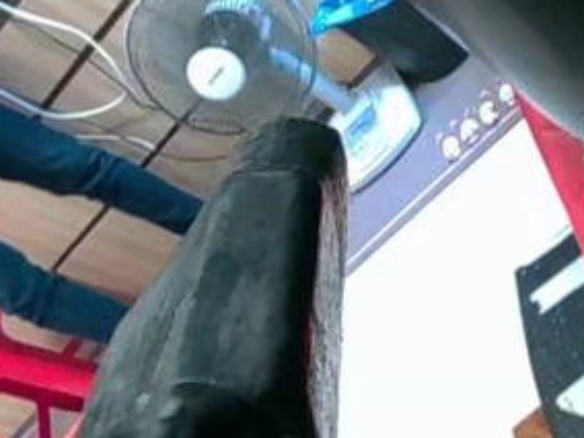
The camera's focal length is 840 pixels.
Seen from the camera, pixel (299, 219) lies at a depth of 70 mm.
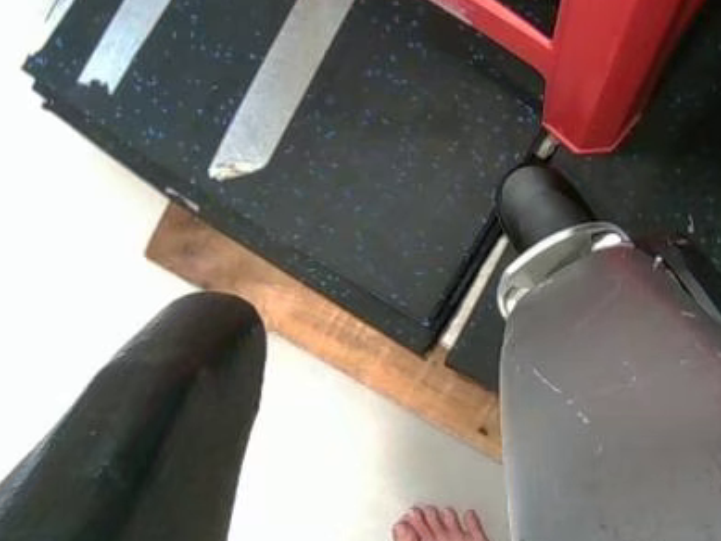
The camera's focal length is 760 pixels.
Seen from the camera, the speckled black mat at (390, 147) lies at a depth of 643 mm.
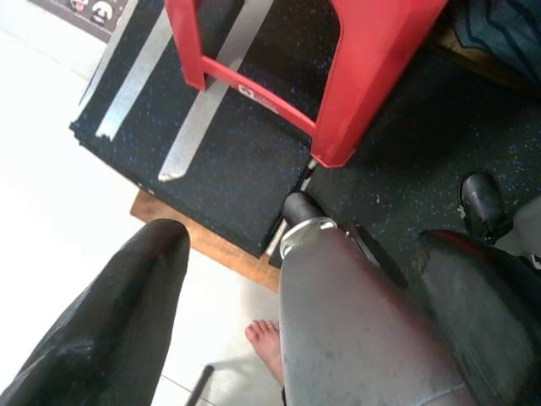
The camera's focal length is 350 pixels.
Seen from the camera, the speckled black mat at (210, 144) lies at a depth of 643 mm.
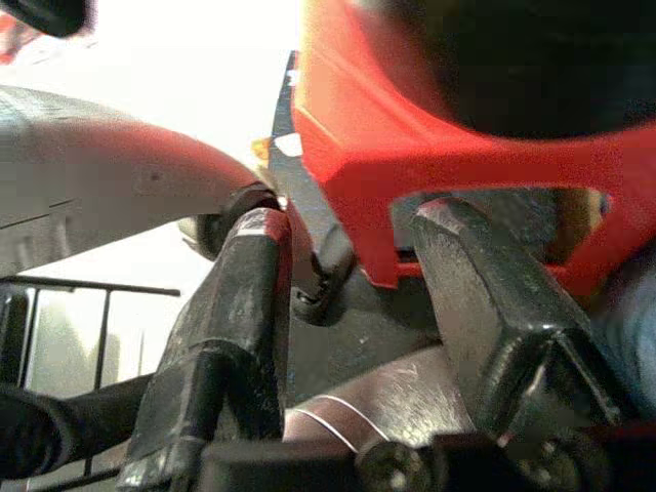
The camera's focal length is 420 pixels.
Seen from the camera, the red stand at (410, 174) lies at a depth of 265 mm.
